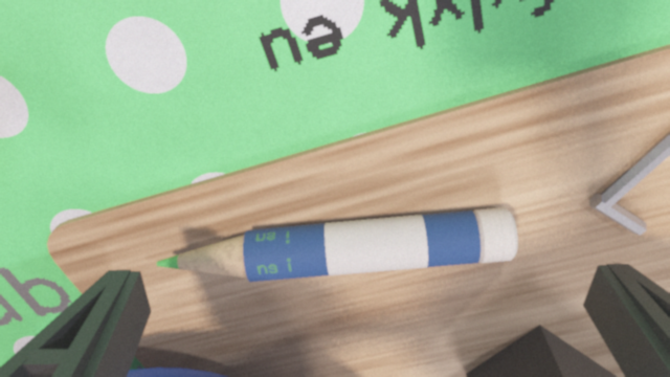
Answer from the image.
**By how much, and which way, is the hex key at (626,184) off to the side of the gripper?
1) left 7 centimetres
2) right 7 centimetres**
2)

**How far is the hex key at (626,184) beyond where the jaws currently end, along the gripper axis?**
2 centimetres

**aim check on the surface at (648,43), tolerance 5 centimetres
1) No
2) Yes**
1)

